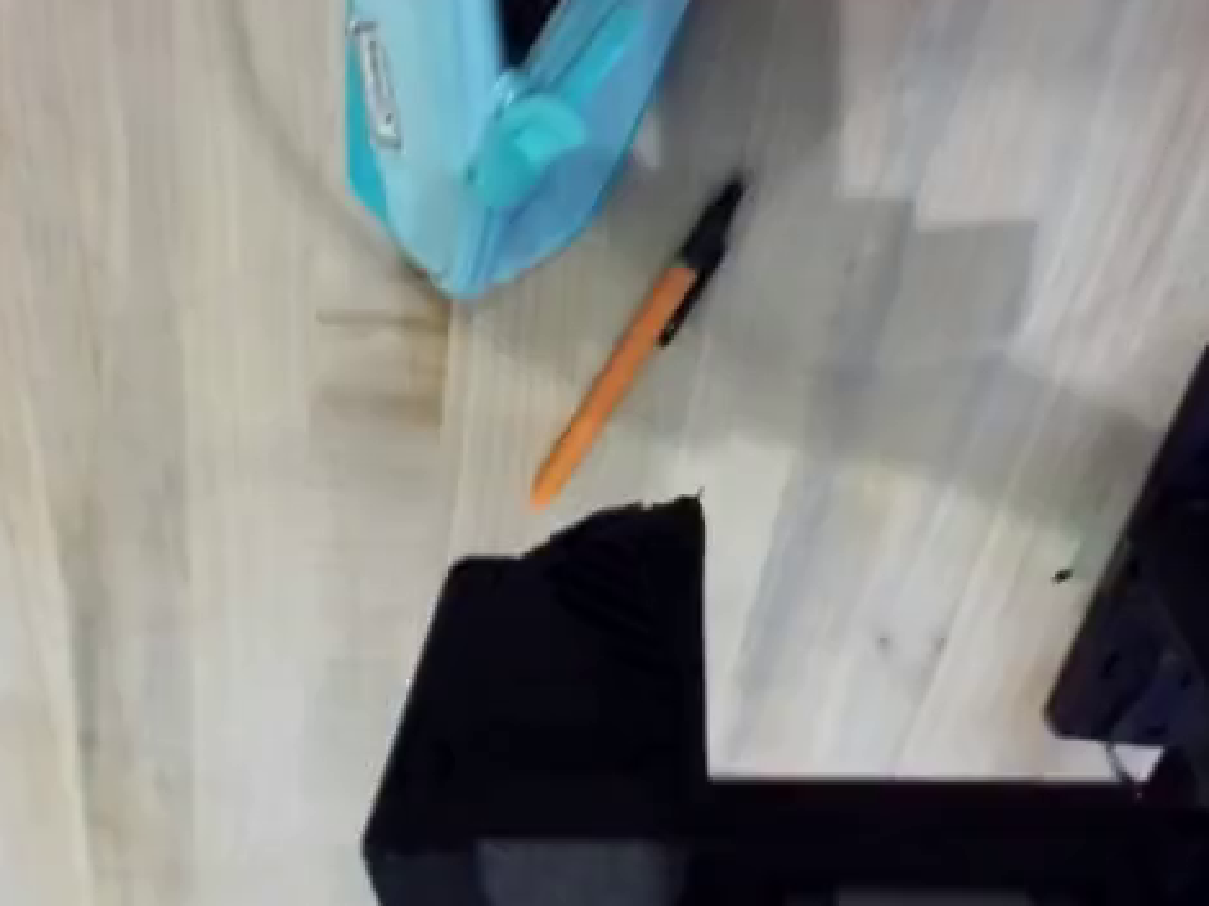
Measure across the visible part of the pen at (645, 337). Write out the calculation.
Physical size ≈ 14.3 cm
Opposite edges: (534, 505), (742, 193)
Apparent size = √((742 - 534)² + (505 - 193)²) = 375 px
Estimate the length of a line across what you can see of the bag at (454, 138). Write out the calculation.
Physical size ≈ 8.5 cm
Opposite edges: (348, 138), (631, 138)
Apparent size = 631 - 348 = 283 px
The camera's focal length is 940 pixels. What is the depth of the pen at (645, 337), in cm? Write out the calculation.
Depth = focal length · physical size / apparent size = 940 · 14.3 / 375 = 35.8 cm
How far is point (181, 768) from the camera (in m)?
0.414
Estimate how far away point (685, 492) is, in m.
0.376
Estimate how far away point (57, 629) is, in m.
0.378
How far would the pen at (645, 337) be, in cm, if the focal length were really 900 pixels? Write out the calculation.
Depth = focal length · physical size / apparent size = 900 · 14.3 / 375 = 34.3 cm
